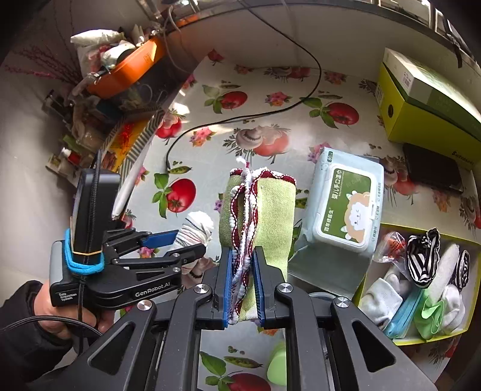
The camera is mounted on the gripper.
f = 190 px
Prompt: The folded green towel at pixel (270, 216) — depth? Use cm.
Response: The camera is 12.4 centimeters from the folded green towel at pixel (270, 216).

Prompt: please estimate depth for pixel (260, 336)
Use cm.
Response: Maybe 20.5 centimeters.

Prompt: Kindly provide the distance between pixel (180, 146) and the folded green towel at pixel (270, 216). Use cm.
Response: Roughly 32.3 centimeters.

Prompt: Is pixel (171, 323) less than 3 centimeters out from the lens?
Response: nope

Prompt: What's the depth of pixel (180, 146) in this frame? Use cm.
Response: Pixel (180, 146) sits about 37.5 centimeters away.

